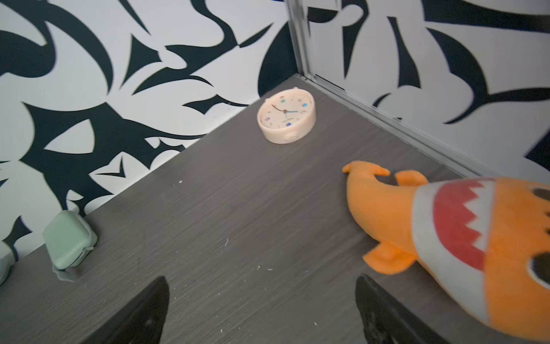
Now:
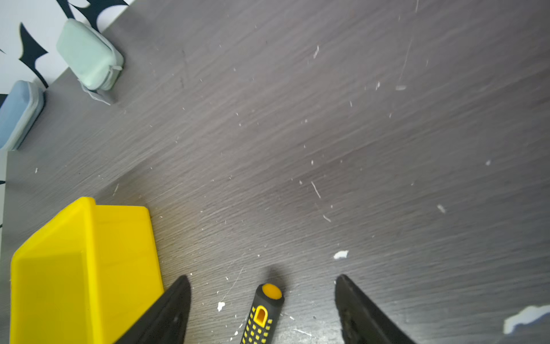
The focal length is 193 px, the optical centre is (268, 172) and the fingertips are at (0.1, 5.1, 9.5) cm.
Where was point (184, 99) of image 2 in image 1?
[137, 275]
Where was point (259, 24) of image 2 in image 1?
[196, 220]
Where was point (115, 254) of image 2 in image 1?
out of view
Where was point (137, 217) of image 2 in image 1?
out of view
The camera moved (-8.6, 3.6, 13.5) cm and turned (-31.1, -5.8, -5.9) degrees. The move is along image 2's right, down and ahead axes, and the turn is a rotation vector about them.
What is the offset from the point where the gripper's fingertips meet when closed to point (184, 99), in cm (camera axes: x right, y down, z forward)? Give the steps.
Same point in image 1: (137, 275)
Lens distortion: small, but non-square pixels can throw off triangulation
Depth by eye ≈ 26.9 cm
Right of the camera ≈ -11.8 cm
Down from the camera ≈ -9.6 cm
From the fingertips = (right, down, depth) − fingertips = (-11.8, -9.6, 26.9) − (0.1, 5.1, 9.5) = (-11.9, -14.7, 17.4) cm
Is that point where the fingertips would close? no
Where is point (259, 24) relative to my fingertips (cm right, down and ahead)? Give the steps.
Same point in image 1: (196, 220)
Lens distortion: small, but non-square pixels can throw off triangulation
Depth by eye ≈ 23.4 cm
Right of the camera ≈ -1.1 cm
Down from the camera ≈ -16.8 cm
From the fingertips = (right, down, depth) − fingertips = (-1.1, -16.8, 23.4) − (0.1, 5.1, 9.5) = (-1.2, -21.9, 13.9) cm
Is that point where the fingertips would close? no
